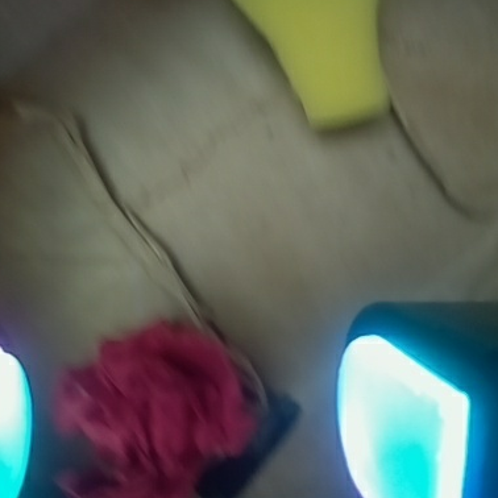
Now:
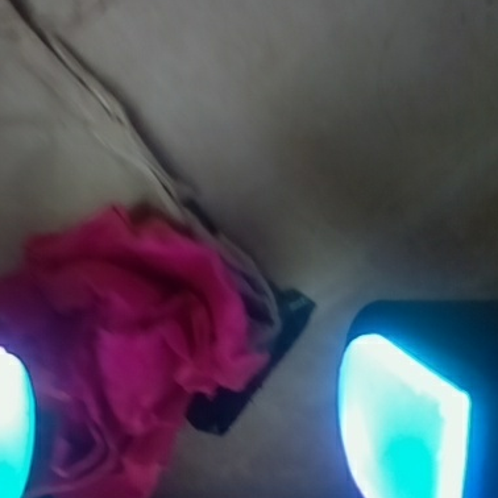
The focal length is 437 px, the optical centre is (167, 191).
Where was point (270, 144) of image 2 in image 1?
[267, 285]
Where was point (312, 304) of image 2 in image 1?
[299, 408]
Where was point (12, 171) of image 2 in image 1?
[94, 295]
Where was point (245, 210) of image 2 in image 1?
[250, 331]
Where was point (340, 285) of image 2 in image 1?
[322, 393]
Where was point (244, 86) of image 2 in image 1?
[248, 247]
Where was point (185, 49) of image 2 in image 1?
[210, 222]
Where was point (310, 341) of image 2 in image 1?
[302, 440]
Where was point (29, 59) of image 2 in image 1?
[113, 224]
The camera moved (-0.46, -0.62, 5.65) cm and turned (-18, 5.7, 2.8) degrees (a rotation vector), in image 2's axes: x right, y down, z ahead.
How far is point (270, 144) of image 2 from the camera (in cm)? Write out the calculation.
In image 1: (267, 285)
Lens distortion: small
Corrected for the turn = (267, 285) rotated by (18, -5.7, -2.8) degrees = (222, 142)
Disparity in x = 222 - 270 = -48 px
Pixels from centre = 222 - 167 = 55 px
Depth = (focal length * move right - pixels from centre * move ahead) / disparity = (437 * (-0.46) - 55 * 5.65) / (-48) = (-201.02 - 310.75) / (-48) = -511.77 / (-48) = 10.7 cm
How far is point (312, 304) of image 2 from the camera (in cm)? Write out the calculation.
In image 1: (299, 408)
Lens distortion: too large to triangulate
Estimated depth ≈ 11.6 cm
